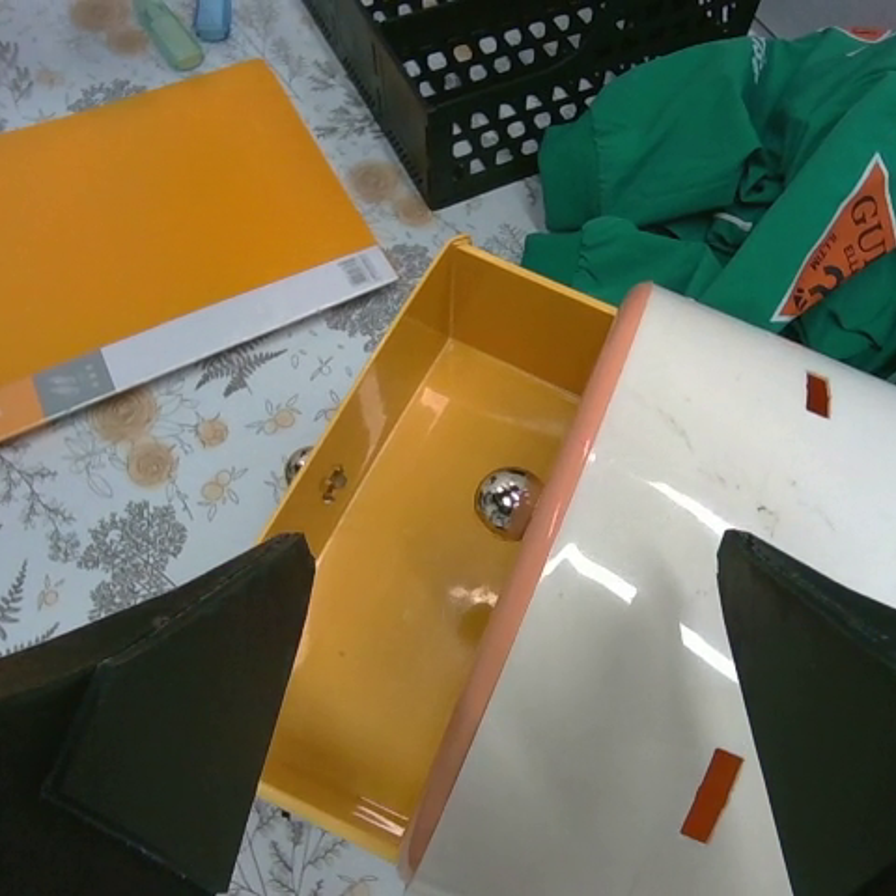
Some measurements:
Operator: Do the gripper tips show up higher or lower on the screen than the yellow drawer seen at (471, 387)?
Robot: The gripper tips are lower in the image.
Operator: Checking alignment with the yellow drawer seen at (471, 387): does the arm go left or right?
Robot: Should be left.
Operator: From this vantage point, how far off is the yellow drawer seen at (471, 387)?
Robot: About 360 mm from the camera.
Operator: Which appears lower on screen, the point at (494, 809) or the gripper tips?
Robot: In the image, the point at (494, 809) appears lower than the gripper tips.
